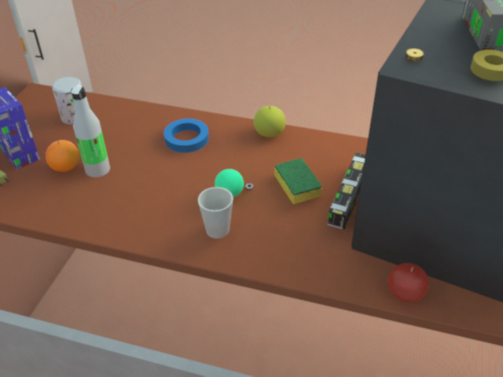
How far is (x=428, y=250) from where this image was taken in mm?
1135

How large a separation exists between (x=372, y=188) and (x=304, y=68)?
210.5 cm

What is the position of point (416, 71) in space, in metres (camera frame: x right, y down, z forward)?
(0.270, -0.193, 0.952)

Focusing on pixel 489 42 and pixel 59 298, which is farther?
pixel 59 298

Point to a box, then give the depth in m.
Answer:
(346,194), 1.295 m

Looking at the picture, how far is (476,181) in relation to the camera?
986mm

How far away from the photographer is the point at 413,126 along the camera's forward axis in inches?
38.43

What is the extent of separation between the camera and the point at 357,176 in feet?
4.393

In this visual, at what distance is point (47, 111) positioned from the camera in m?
1.622

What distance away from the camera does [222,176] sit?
4.324 feet

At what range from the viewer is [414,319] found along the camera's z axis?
111.3 cm

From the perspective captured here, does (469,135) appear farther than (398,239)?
No

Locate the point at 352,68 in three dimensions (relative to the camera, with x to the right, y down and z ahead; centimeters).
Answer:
(53.9, -64.0, 310.2)

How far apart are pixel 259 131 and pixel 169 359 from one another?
72.8 cm

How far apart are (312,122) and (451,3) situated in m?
1.623

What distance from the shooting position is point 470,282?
1.137 meters

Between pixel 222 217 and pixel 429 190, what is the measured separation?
0.421m
